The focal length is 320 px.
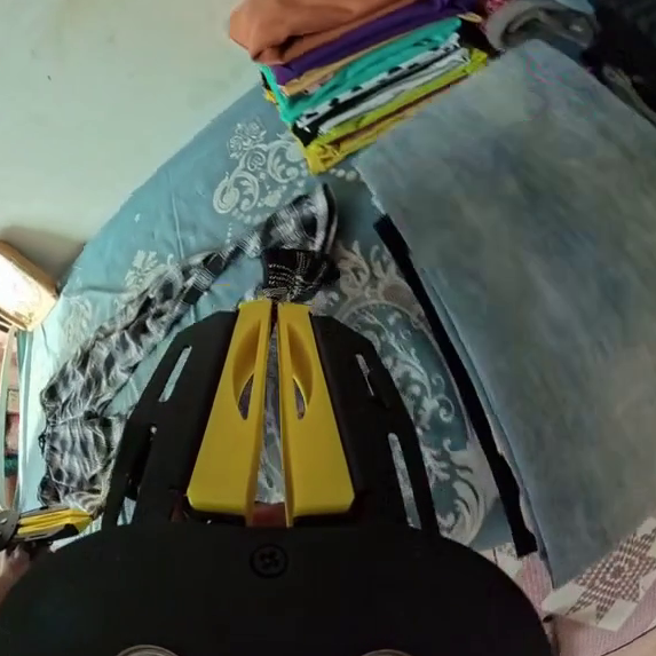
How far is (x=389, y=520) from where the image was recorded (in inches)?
2.38

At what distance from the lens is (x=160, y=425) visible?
6.8 cm

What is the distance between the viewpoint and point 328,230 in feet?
1.423

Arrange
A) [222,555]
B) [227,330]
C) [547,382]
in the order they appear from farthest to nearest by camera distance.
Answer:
[547,382] → [227,330] → [222,555]

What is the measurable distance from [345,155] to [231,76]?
483 mm

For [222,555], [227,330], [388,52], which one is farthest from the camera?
[388,52]

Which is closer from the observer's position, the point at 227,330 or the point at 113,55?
the point at 227,330

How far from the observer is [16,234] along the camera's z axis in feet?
2.502

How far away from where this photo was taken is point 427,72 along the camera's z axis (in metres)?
0.391

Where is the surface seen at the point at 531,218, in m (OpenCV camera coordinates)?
(0.159, -0.080, 0.216)

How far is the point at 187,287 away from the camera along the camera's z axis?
21.66 inches

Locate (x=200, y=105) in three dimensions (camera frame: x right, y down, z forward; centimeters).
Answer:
(-31.5, -59.6, 68.7)

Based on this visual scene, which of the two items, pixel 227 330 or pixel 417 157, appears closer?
pixel 227 330

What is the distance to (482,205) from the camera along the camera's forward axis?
22.8cm

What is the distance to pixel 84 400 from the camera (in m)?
0.665

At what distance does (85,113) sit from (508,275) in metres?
0.985

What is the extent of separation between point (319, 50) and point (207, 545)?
48.5cm

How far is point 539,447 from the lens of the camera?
18.1 centimetres

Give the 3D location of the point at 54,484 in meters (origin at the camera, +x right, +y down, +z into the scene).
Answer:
(-0.768, 0.479, 0.645)

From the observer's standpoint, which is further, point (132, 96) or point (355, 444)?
point (132, 96)

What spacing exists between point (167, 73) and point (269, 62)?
493 mm

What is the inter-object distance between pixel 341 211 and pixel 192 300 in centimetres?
30.9

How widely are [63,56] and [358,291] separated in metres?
0.879
